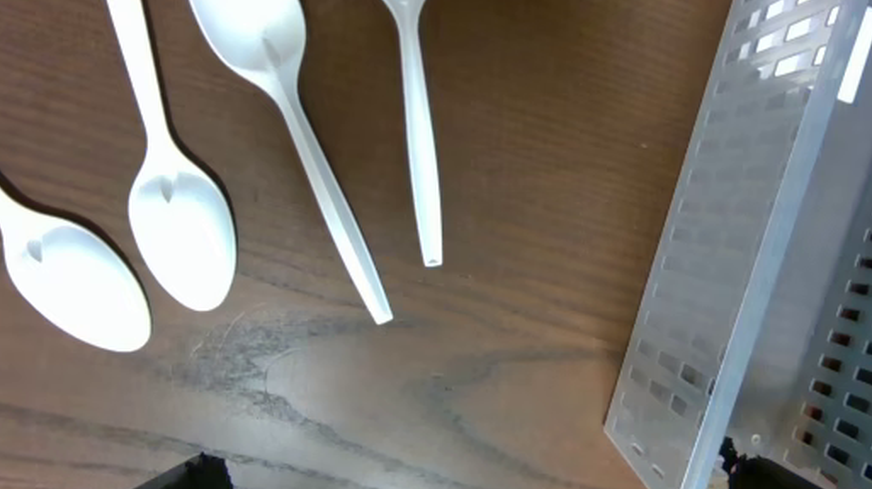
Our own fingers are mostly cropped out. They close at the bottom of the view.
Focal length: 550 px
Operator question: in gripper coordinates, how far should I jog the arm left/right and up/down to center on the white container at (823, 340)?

184 mm right, then 78 mm down

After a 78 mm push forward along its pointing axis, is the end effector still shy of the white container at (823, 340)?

yes

